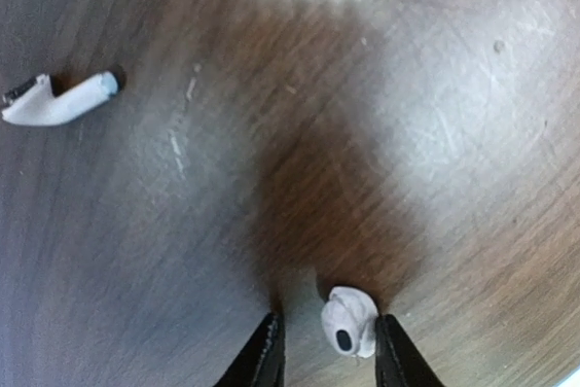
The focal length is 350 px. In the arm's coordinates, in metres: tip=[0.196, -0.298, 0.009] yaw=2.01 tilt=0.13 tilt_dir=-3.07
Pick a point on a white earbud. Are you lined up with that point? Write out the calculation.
White earbud: pixel (351, 314)
Going straight down, the gripper lands at: (330, 330)
Offset right in the image ≈ 0.005 m
Offset up in the image ≈ 0.009 m
Image right, in the arm's axes = (cos(yaw), sin(yaw)) = (cos(2.01), sin(2.01)) = (-0.425, 0.905)
Image up, in the arm's axes = (-sin(yaw), cos(yaw)) = (-0.905, -0.425)
Move = offset right × image right + offset up × image up = 0.005 × (-0.425, 0.905) + 0.009 × (-0.905, -0.425) = (-0.010, 0.001) m
New position = tip + move = (0.196, -0.298) + (-0.010, 0.001) = (0.186, -0.297) m
Distance to move = √((-0.010)² + 0.001²) = 0.010 m
Lined up (within 0.02 m)? 0.010 < 0.02, so yes
